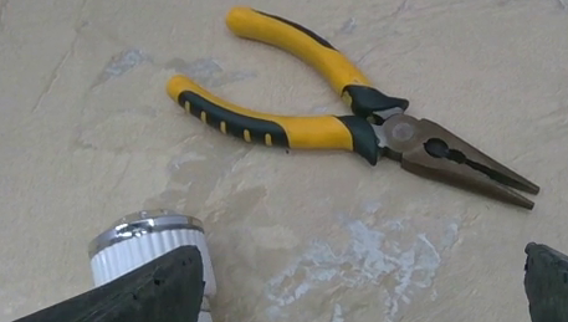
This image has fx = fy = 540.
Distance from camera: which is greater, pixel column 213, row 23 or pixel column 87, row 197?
Pixel column 213, row 23.
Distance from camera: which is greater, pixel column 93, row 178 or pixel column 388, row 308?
Pixel column 93, row 178.
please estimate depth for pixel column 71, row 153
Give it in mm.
248 mm.
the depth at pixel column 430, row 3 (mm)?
271 mm.
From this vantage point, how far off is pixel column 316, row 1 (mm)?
279 mm.
